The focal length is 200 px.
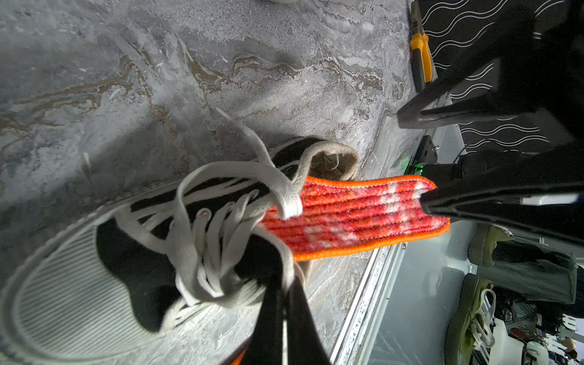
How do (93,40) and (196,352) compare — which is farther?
(196,352)

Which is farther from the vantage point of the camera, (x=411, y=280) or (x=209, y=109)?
(x=411, y=280)

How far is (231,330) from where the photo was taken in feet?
0.631

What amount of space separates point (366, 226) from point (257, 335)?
0.128 meters

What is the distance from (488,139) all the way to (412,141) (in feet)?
1.119

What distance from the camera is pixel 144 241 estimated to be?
12.8cm

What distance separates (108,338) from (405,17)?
22.72 inches

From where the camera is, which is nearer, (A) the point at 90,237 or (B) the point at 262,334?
(B) the point at 262,334

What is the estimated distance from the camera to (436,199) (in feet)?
0.475

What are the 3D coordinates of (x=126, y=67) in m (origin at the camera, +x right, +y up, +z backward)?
(-0.115, 0.070, -0.146)

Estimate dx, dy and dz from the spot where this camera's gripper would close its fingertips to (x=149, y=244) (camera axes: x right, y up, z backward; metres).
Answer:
(-0.087, 0.008, -0.033)

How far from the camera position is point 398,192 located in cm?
18.5

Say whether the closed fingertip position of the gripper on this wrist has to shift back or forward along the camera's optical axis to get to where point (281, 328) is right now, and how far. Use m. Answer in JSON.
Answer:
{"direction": "back", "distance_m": 0.029}

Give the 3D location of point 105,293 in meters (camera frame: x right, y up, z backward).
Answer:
(-0.115, -0.072, -0.130)

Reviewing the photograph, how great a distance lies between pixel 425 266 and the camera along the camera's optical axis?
0.442m

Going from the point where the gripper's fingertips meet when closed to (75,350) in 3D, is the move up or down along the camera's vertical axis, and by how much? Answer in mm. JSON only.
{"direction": "down", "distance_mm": 52}

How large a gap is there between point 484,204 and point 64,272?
0.262 meters

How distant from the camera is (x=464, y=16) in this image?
43.2 cm

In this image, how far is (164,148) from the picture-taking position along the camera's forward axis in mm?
160

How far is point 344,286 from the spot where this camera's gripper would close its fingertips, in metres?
0.232

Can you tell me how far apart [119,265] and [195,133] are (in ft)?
0.332

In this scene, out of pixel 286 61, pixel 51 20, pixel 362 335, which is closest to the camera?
pixel 51 20

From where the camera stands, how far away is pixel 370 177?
1.059 feet

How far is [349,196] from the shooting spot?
0.174 m

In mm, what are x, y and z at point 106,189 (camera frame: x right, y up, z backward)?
(-124, -11, -140)

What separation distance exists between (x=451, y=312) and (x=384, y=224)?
587 mm

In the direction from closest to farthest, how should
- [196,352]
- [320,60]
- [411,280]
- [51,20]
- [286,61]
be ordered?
1. [51,20]
2. [196,352]
3. [286,61]
4. [320,60]
5. [411,280]
